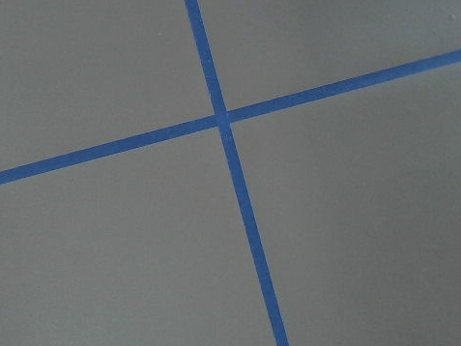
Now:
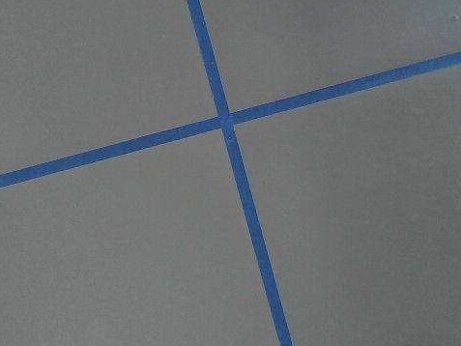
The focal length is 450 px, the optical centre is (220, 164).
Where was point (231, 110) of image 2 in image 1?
[228, 108]
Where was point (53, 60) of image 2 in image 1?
[49, 58]
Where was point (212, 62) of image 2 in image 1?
[208, 60]
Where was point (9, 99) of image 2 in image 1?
[4, 96]
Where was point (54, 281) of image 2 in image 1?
[50, 280]
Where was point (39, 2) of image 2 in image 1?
[35, 0]
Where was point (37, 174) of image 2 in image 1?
[32, 172]
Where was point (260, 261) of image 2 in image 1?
[256, 260]
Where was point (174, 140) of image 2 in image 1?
[170, 138]
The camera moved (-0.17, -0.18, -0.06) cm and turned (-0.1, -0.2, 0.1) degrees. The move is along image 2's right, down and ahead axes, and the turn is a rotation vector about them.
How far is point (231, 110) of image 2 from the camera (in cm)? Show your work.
In image 1: (228, 108)
Lens distortion: small
Corrected for the turn = (228, 108) rotated by (0.1, 0.2, -0.1) degrees = (229, 107)
Parallax in y = 107 - 110 = -3 px, too small to triangulate
Depth by eye ~ 36.6 cm
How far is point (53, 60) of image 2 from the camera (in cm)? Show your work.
In image 1: (49, 58)
Lens distortion: small
Corrected for the turn = (49, 58) rotated by (0.1, 0.2, -0.1) degrees = (51, 58)
Parallax in x = 51 - 53 = -2 px, too small to triangulate
Depth by eye ~ 36.1 cm
